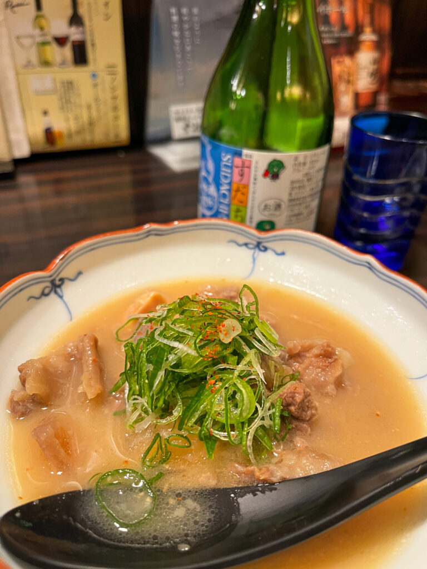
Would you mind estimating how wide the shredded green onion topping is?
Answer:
67 mm
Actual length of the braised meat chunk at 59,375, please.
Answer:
40 mm
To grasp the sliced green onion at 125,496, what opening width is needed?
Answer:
17 mm
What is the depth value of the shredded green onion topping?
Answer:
218 mm
